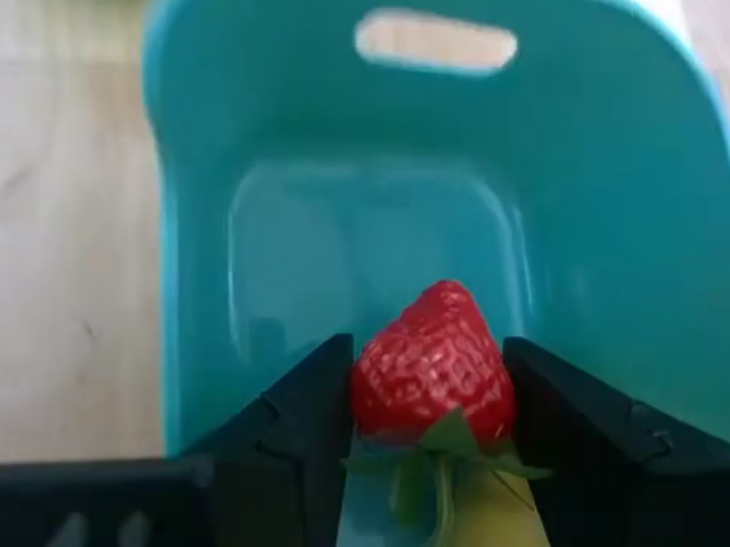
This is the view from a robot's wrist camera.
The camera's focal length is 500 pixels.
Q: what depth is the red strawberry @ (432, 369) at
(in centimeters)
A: About 8.3 centimeters
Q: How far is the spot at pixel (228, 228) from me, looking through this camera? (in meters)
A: About 0.110 meters
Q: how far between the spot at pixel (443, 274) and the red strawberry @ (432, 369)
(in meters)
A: About 0.043 meters
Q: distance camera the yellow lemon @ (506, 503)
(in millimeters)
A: About 105 millimeters
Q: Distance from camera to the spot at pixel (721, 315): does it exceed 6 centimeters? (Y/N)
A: Y
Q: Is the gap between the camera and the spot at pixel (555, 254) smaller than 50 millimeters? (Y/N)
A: N
